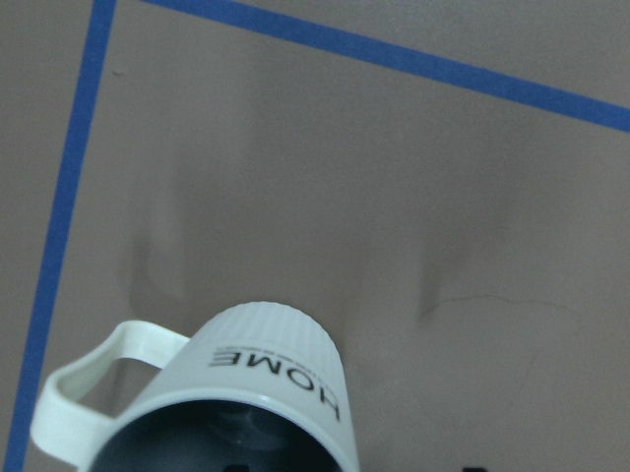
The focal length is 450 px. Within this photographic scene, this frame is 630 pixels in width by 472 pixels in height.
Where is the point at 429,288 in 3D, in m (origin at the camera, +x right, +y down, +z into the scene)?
(0.053, 0.025, 0.212)

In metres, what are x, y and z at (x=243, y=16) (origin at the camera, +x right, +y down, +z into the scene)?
(-0.032, -0.095, 0.198)

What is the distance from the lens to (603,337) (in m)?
0.21

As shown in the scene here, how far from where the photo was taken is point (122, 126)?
20.6cm

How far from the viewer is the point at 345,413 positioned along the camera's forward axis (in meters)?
0.15

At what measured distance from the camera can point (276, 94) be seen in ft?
0.66

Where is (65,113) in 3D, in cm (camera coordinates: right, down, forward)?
(-11.3, -5.5, 20.6)

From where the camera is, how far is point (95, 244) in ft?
0.70

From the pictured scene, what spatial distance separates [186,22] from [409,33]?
0.10 metres

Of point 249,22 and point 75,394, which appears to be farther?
point 249,22

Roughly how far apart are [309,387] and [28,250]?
158 mm

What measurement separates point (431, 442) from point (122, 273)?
0.17 meters

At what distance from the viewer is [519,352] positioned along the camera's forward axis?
0.706 ft

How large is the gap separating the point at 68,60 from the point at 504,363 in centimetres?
24.4

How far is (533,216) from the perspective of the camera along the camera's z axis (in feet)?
0.68

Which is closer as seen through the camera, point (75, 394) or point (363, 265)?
point (75, 394)

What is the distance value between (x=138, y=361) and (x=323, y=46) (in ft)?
0.56

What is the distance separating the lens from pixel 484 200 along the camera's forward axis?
0.676ft

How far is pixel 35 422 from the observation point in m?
0.14

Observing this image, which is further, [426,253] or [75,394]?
[426,253]

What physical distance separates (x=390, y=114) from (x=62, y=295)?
6.90 inches
